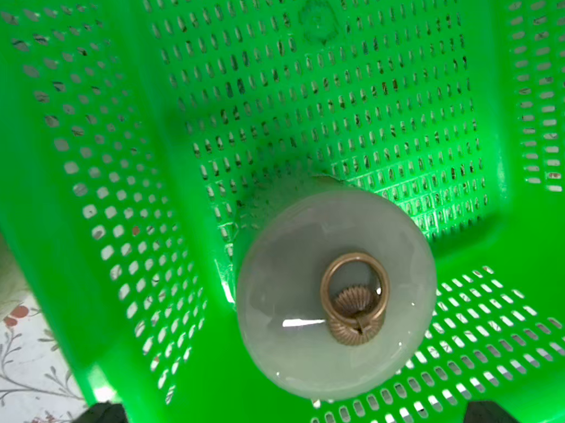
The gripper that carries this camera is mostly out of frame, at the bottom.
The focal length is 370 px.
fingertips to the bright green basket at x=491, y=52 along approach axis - 17.0 centimetres
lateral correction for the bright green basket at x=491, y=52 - Right
